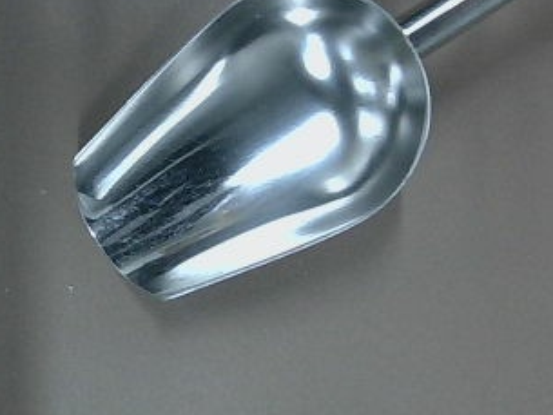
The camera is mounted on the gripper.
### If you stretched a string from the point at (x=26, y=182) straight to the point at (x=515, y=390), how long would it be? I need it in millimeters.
229 millimeters or so.

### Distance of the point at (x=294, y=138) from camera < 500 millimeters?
Yep

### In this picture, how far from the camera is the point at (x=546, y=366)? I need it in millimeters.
376 millimeters or so.

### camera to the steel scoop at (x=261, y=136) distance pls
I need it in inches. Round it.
About 13 inches from the camera.

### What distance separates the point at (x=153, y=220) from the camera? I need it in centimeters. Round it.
34 centimeters or so.

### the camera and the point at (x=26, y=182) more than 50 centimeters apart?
Nope

